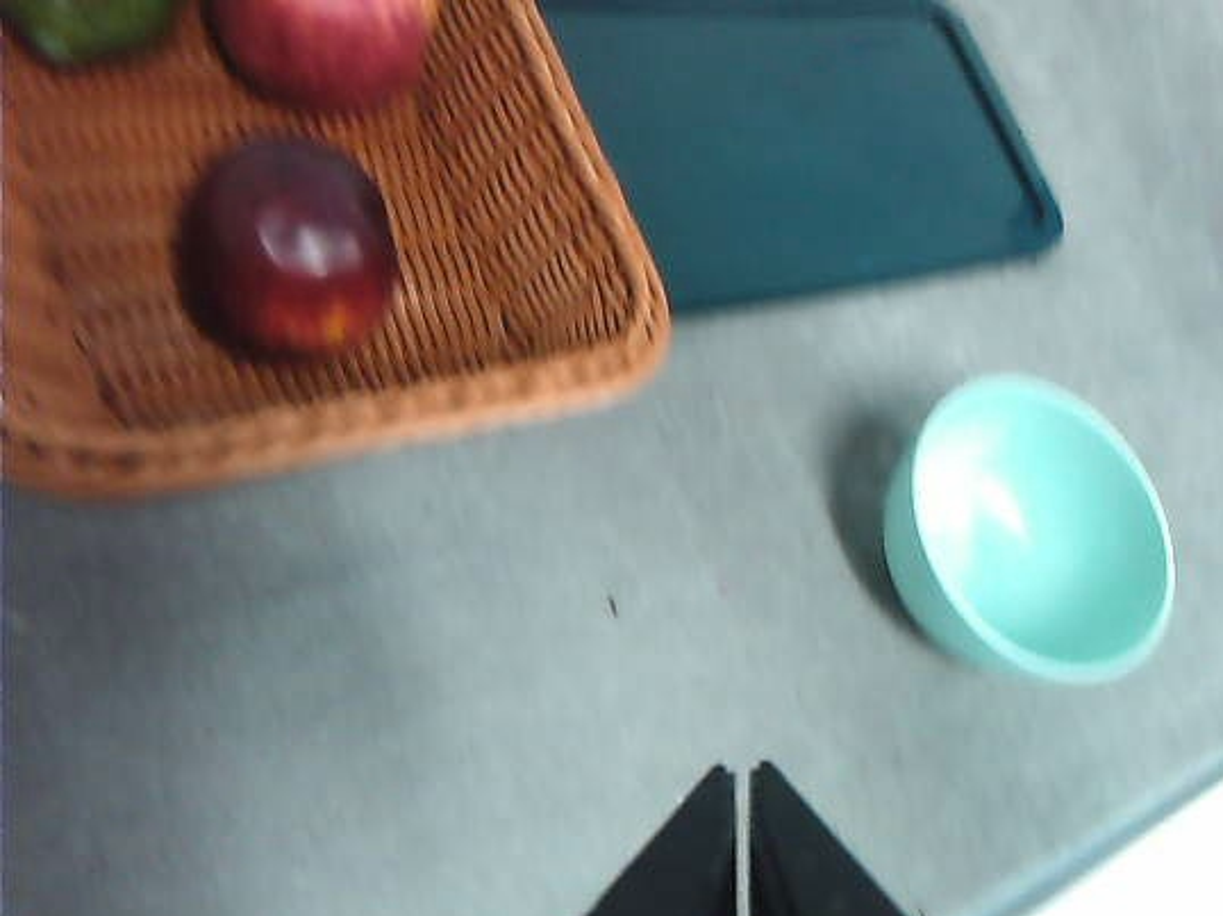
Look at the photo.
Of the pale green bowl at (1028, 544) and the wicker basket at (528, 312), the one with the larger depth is the pale green bowl.
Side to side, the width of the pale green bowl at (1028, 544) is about 12.0 centimeters.
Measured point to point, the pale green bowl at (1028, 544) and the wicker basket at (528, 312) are 23.7 centimeters apart.
